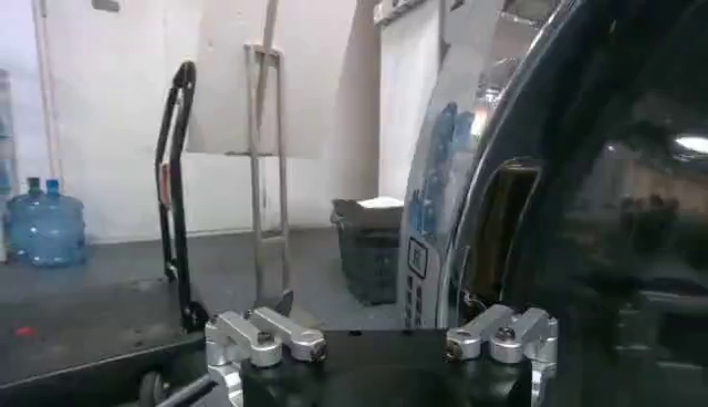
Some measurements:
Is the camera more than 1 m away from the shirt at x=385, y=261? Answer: Not visible.
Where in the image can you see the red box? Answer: Not in frame.
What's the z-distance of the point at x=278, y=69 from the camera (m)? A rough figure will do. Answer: 1.3
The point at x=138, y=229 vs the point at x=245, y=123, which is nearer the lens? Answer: point at x=245, y=123
